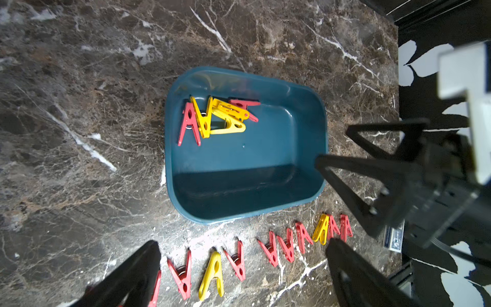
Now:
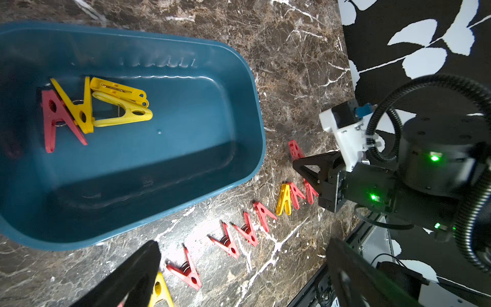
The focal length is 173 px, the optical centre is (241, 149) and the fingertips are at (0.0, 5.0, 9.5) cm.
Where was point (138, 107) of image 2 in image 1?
[239, 122]
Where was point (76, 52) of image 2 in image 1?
[210, 81]
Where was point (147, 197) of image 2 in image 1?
[229, 196]
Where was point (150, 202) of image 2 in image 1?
[231, 201]
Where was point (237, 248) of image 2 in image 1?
[276, 258]
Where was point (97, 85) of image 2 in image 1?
[217, 104]
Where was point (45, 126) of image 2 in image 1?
[182, 127]
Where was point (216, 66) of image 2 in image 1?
[295, 101]
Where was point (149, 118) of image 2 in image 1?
[242, 131]
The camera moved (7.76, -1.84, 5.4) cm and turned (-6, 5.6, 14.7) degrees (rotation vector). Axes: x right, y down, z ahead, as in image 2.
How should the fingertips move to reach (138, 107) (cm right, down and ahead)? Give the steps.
Same point in image 1: (239, 122)
Lens distortion: small
Corrected for the turn = (239, 122) rotated by (6, -5.6, -14.7) degrees = (213, 107)
Shift in x = 213 - 138 = 75 px
Pixels from centre = 213 - 241 = -28 px
Depth = (focal length × move right - pixels from centre × move ahead) / shift = (173 × 7.76 - (-28) × 5.4) / 75 = (1342.48 - (-151.2)) / 75 = 1493.68 / 75 = 19.9 cm
Right of the camera ≈ -11.8 cm
Down from the camera ≈ -4.5 cm
From the fingertips = (right, down, depth) - fingertips = (-11.8, -4.5, 19.9) - (0.0, 5.0, 9.5) = (-11.8, -9.5, 10.4) cm
Between the fingers? no
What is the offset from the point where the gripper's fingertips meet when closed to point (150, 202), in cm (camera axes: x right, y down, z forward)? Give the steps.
Same point in image 1: (231, 201)
Lens distortion: small
Corrected for the turn = (231, 201) rotated by (6, -5.6, -14.7) degrees = (226, 185)
Shift in x = 226 - 150 = 76 px
Pixels from centre = 226 - 241 = -15 px
Depth = (focal length × move right - pixels from centre × move ahead) / shift = (173 × 7.76 - (-15) × 5.4) / 76 = (1342.48 - (-81)) / 76 = 1423.48 / 76 = 18.7 cm
Right of the camera ≈ -9.9 cm
Down from the camera ≈ 5.4 cm
From the fingertips = (right, down, depth) - fingertips = (-9.9, 5.4, 18.7) - (0.0, 5.0, 9.5) = (-9.9, 0.4, 9.2) cm
Between the fingers? no
